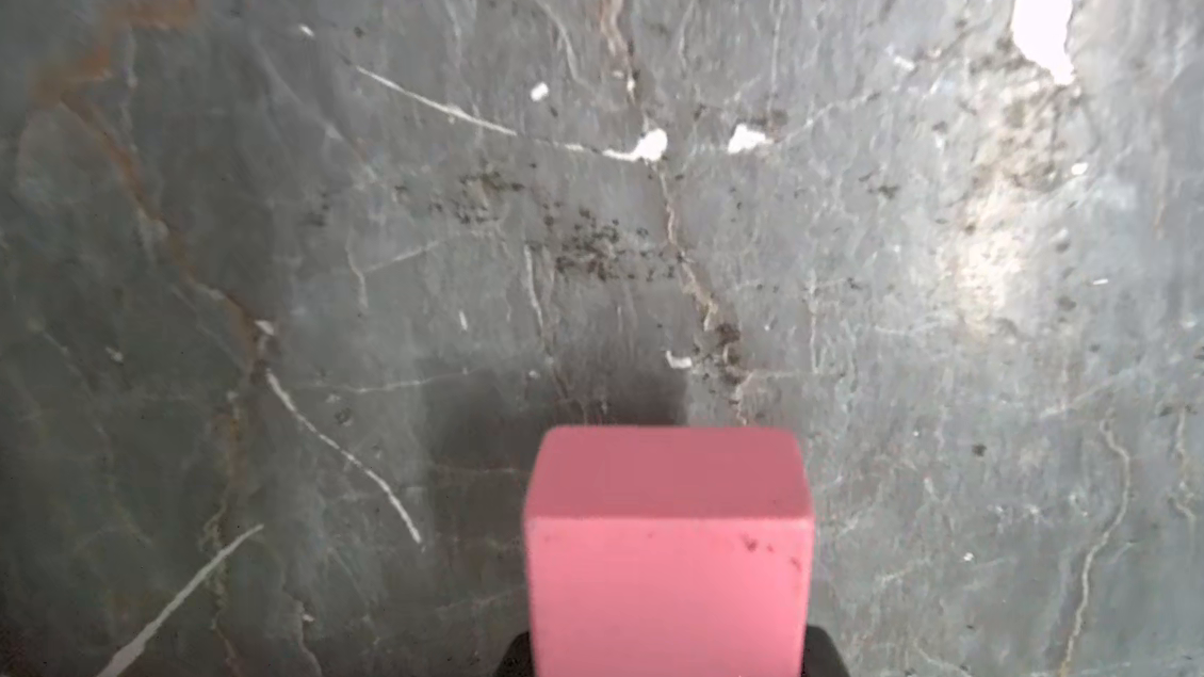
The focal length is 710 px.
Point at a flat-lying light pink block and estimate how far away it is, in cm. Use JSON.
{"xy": [698, 585], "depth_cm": 7.0}
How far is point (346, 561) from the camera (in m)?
0.11
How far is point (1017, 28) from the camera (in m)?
0.09
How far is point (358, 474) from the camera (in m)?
0.10
